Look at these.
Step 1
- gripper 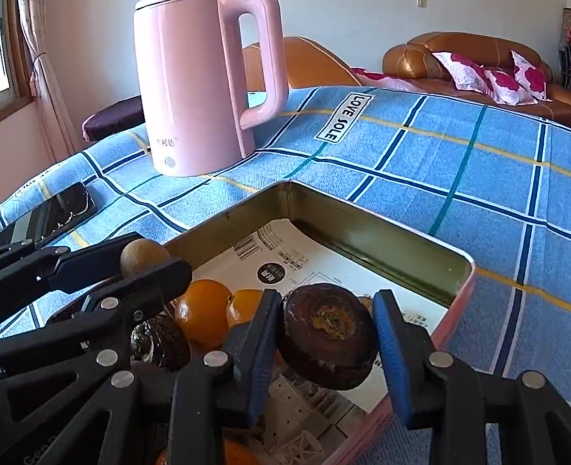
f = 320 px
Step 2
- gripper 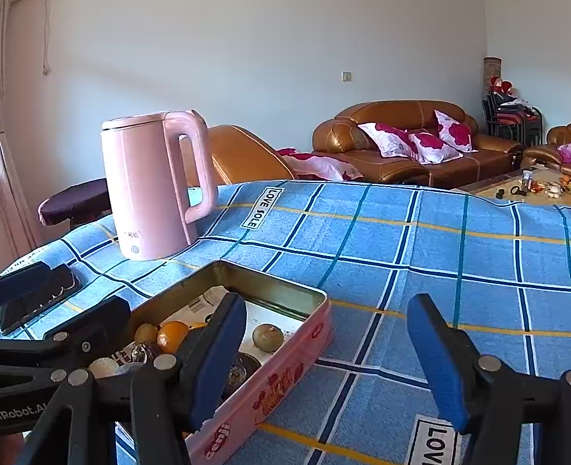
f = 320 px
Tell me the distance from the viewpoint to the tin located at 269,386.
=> 206 millimeters.
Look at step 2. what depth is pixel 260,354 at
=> 272 millimeters.
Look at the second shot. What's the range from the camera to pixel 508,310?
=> 261 millimeters.
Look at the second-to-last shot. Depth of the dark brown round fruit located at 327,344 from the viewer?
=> 99 millimeters.
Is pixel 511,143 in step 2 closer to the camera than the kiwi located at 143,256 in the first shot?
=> No.
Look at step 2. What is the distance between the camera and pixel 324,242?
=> 427 millimeters.
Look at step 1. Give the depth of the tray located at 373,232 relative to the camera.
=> 192 millimeters.
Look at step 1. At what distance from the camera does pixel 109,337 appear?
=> 89 millimeters.
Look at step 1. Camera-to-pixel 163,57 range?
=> 285 millimeters.
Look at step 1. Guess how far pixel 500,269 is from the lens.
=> 185 millimeters.
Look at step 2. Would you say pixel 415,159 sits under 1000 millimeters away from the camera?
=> No.
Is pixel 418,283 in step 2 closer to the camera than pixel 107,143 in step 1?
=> Yes.
